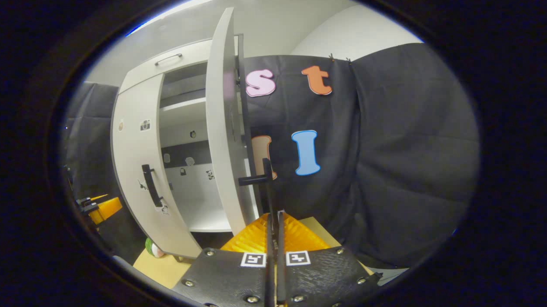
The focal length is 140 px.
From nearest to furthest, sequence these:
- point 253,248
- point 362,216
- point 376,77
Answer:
1. point 253,248
2. point 376,77
3. point 362,216

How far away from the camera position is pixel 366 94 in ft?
1.024

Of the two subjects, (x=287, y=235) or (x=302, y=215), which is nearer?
(x=287, y=235)

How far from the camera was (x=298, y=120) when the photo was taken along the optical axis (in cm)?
34.3

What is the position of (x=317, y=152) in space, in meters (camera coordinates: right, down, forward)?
(0.115, -0.003, 0.353)

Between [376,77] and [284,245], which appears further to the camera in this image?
[376,77]

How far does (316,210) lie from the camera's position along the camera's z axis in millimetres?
383

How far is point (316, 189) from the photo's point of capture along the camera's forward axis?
0.371 m

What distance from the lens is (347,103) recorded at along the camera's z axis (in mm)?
333

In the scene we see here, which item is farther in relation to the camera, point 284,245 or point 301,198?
point 301,198

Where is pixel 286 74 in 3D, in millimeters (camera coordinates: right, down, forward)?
(35, -246, 326)

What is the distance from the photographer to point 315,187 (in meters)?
0.370

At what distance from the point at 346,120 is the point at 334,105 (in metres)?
0.059

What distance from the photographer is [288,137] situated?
0.350 meters

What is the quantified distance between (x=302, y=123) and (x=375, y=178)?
11.00 inches

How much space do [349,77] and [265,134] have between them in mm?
329

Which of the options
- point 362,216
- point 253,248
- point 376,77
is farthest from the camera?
point 362,216

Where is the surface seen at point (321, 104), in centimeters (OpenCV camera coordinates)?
(12.7, -14.7, 33.4)

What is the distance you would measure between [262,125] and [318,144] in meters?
0.155

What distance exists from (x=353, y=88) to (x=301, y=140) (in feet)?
0.838

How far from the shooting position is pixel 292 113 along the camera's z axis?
0.341 meters

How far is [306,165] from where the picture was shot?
35.9 centimetres

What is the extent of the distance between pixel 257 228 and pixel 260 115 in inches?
11.92
